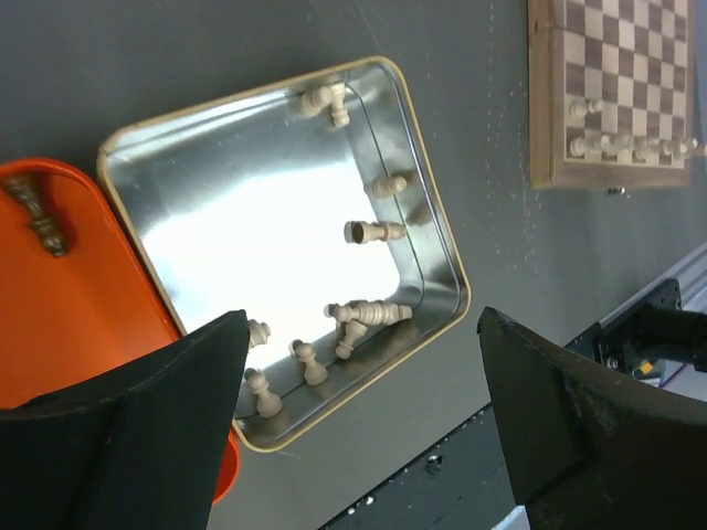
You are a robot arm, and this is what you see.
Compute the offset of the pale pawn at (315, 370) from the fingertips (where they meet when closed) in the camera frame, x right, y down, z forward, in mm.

[-30, 51, 141]

